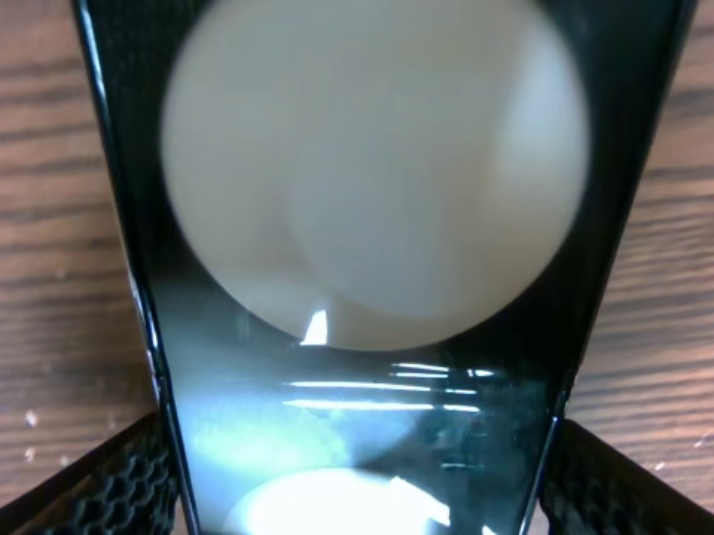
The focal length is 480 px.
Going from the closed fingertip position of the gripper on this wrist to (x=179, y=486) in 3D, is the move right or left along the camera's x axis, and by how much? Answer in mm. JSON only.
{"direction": "left", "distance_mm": 35}

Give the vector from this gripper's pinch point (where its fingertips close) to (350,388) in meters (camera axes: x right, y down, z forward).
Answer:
(-0.002, -0.015, -0.018)

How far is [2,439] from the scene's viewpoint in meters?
0.099

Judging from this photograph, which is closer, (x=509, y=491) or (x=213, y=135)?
(x=213, y=135)

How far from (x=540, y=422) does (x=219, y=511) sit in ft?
0.199

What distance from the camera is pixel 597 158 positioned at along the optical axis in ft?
0.217

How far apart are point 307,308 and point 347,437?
0.025m

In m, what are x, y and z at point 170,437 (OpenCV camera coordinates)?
(-0.034, 0.031, 0.088)

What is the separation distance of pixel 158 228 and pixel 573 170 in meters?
0.059

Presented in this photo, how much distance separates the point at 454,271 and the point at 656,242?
0.035m

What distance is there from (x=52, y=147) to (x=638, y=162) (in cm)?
8.5

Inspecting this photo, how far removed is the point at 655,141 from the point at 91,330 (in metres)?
0.096

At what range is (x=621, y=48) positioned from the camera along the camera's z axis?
6.1cm

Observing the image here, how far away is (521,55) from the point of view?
6.0cm

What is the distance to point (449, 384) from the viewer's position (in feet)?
0.254

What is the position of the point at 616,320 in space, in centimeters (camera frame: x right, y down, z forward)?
(4.5, 0.9, 8.3)

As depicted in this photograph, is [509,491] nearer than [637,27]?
No

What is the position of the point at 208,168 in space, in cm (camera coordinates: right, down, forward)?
(-2.0, -1.3, 6.4)

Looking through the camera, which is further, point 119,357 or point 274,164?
point 119,357

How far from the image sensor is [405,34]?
0.191 feet

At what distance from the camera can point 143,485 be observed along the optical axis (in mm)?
79

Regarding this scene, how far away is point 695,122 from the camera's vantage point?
0.221ft

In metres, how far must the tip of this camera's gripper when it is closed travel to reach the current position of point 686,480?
0.072

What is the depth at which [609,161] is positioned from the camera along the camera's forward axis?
0.067m
